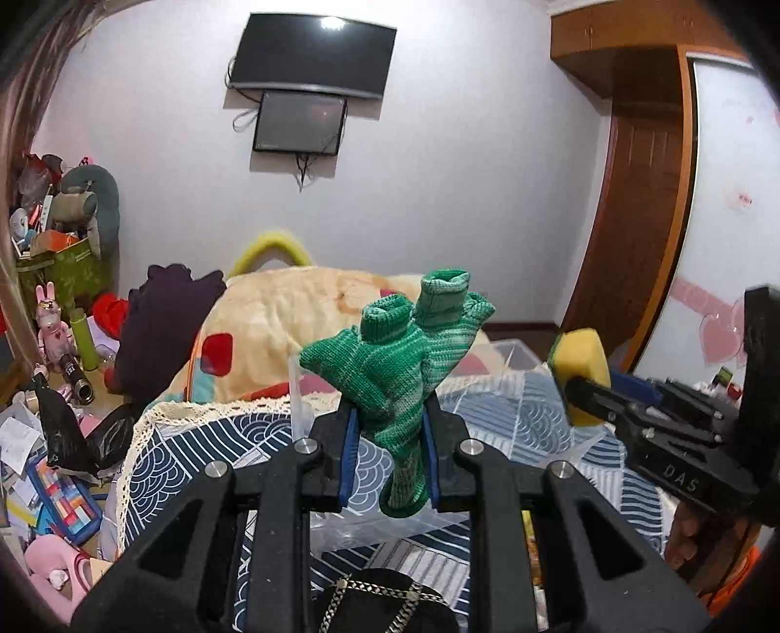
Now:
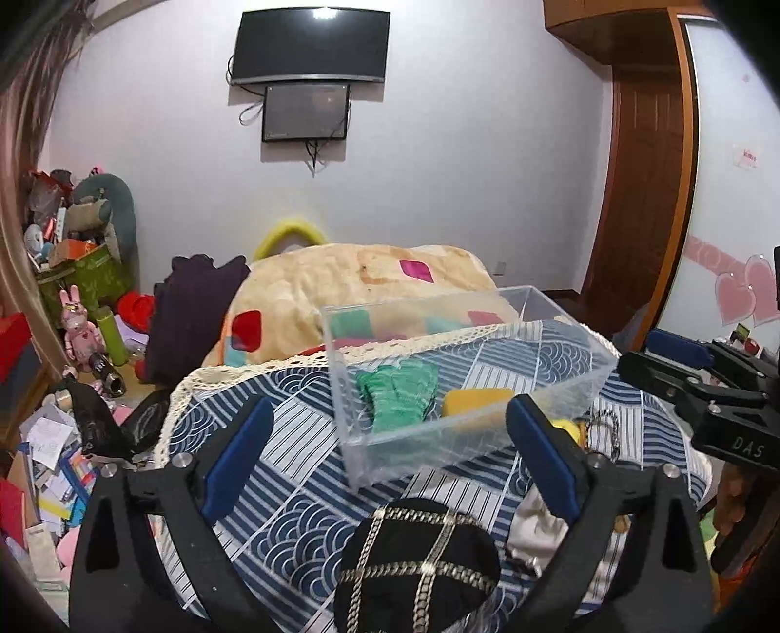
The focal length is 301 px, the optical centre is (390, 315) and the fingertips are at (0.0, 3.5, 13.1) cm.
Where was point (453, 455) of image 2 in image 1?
[421, 523]
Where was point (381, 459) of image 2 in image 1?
[346, 525]
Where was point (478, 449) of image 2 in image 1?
[448, 518]
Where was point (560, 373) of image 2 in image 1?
[540, 434]
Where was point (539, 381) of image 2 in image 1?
[518, 443]
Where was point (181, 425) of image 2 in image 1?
[142, 464]
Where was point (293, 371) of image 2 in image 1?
[258, 417]
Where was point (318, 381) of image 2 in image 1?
[283, 431]
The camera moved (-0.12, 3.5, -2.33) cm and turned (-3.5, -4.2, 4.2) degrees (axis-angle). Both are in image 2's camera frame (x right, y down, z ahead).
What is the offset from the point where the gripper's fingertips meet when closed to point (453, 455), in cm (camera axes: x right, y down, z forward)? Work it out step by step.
Same point in image 1: (421, 523)
Lens distortion: too large to triangulate
Estimated depth ~ 21.1 cm
Right of the camera ~ 4.9 cm
Down from the camera ~ 10.8 cm
From the fingertips = (right, down, depth) - fingertips = (4.9, 10.8, 21.1) - (0.0, 3.5, 13.1) = (4.9, 7.3, 8.0) cm
If I closed now, would that point be between the fingertips? no
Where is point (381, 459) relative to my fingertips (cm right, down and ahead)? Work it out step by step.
Same point in image 1: (346, 525)
Lens distortion: too large to triangulate
Estimated depth ~ 18.4 cm
Right of the camera ~ -0.6 cm
Down from the camera ~ 9.7 cm
From the fingertips = (right, down, depth) - fingertips = (-0.6, 9.7, 18.4) - (0.0, 3.5, 13.1) = (-0.6, 6.2, 5.3) cm
If I closed now, would that point be between the fingertips? no
